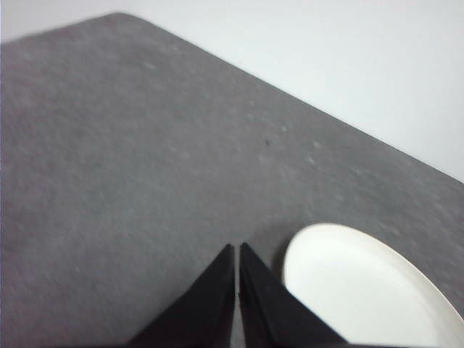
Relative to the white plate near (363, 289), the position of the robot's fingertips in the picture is higher.
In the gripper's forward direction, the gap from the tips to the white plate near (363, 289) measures 15.9 cm.
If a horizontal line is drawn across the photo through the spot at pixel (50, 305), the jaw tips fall above it.
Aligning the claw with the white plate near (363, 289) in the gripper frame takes 12.3 cm right and 14.8 cm down.
